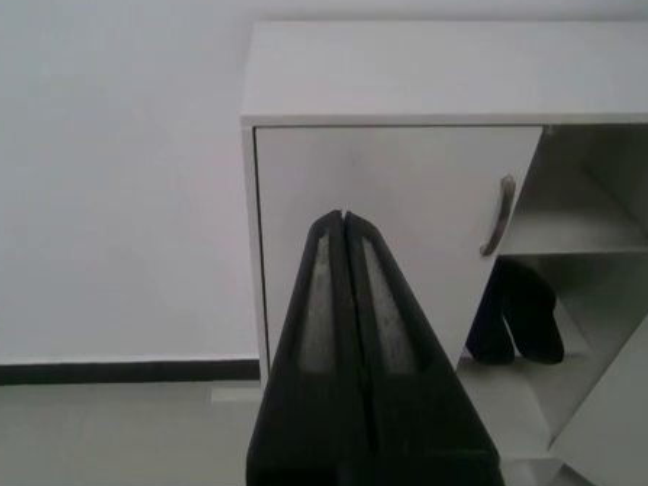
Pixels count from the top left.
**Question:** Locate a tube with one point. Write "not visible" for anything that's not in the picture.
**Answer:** not visible

**Question:** Ranking pixel [232, 302] and pixel [405, 31] by distance from the camera, which comes out farther?
**Answer:** pixel [232, 302]

**Question:** Find out if pixel [158, 401] is farther than 150 centimetres from the camera
**Answer:** No

**Question:** Locate the cabinet and estimate the distance from the camera (cm). Write "not visible" for anything that's not in the picture.
**Answer:** [495, 68], 47.9 centimetres

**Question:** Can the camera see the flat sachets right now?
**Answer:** No

